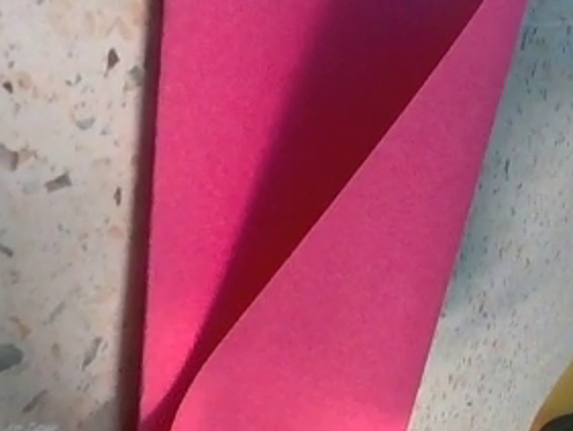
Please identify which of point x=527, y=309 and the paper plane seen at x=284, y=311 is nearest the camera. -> The paper plane seen at x=284, y=311
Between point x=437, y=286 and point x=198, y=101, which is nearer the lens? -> Point x=198, y=101
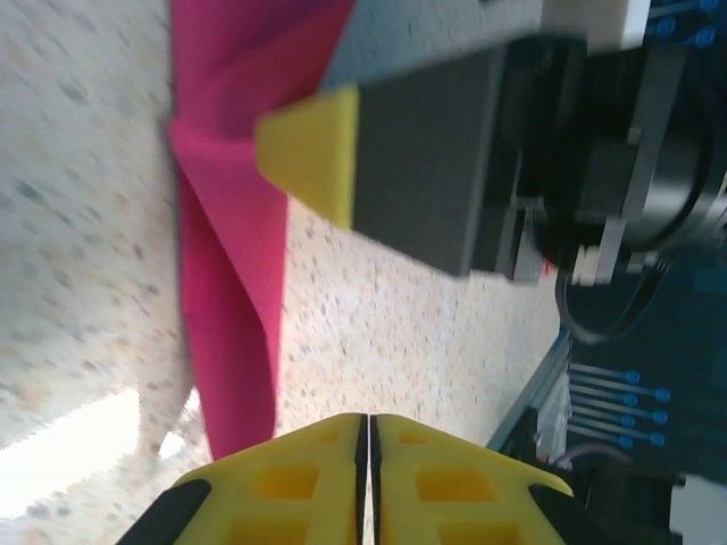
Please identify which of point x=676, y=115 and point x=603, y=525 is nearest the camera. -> Point x=676, y=115
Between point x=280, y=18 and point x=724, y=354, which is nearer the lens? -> Point x=280, y=18
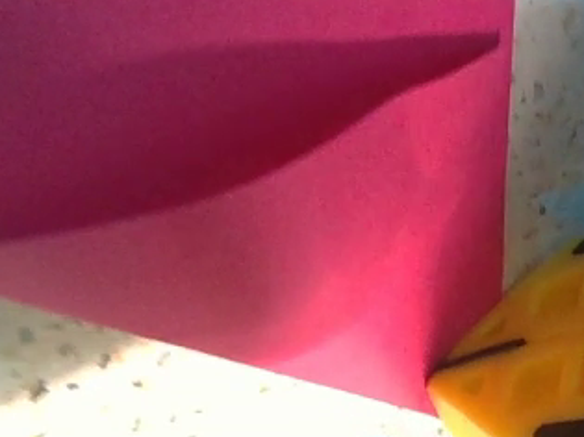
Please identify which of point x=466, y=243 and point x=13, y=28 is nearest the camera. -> Point x=13, y=28
